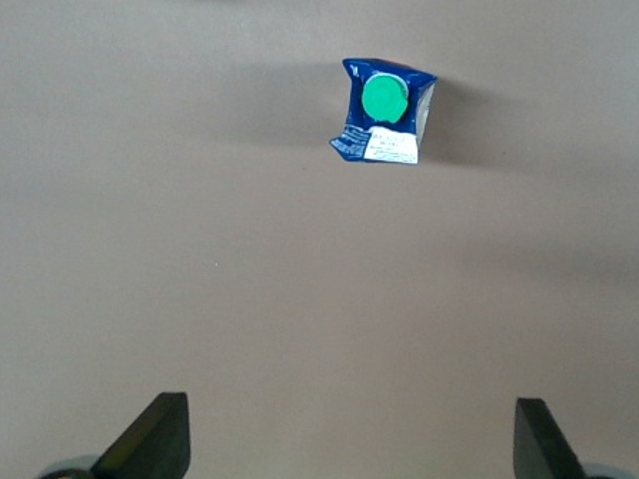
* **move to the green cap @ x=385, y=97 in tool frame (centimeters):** 1 to the right, 13 up, 23 forward
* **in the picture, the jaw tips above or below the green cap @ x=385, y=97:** below
